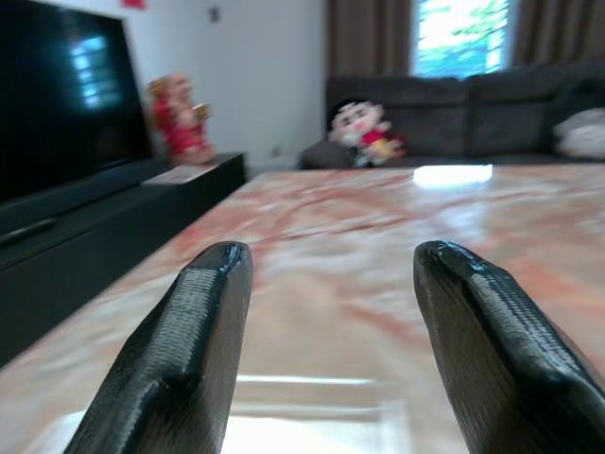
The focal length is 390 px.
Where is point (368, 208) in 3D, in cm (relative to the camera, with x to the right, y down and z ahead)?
(9.7, -2.6, 59.4)

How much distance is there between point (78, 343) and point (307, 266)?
23.0 cm

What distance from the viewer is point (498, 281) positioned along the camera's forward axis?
0.236 feet

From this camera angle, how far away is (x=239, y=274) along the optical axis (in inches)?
3.25

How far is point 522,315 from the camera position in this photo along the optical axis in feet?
0.21

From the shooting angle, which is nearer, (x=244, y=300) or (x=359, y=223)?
(x=244, y=300)

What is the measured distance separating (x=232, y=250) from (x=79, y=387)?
27.3 centimetres

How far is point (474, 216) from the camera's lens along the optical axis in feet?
1.73

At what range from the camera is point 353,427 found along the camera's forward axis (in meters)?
0.23

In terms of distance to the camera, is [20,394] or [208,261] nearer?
[208,261]

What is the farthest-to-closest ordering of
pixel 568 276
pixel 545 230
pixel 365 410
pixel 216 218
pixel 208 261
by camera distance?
pixel 216 218 → pixel 545 230 → pixel 568 276 → pixel 365 410 → pixel 208 261

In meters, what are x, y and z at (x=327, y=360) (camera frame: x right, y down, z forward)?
(0.016, 0.100, 0.283)

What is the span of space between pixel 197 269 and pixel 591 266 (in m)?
0.43

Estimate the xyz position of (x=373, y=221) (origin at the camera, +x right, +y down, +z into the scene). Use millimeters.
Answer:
(96, -5, 538)

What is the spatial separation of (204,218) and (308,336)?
36.1cm

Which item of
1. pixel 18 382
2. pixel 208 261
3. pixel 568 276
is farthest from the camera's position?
pixel 568 276

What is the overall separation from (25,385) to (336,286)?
10.61 inches

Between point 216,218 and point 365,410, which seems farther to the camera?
point 216,218

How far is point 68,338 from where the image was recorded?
0.34 m

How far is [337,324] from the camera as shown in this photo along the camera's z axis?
32.4 cm

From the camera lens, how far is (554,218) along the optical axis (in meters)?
0.50

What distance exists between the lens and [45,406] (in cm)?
26.9
